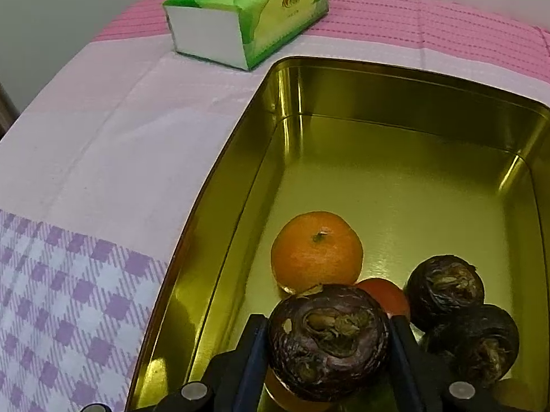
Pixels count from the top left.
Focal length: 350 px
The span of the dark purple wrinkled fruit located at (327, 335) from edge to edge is 3.7 cm.
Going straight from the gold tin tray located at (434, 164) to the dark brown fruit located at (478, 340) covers 12.1 cm.
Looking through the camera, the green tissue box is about 21.9 cm away.
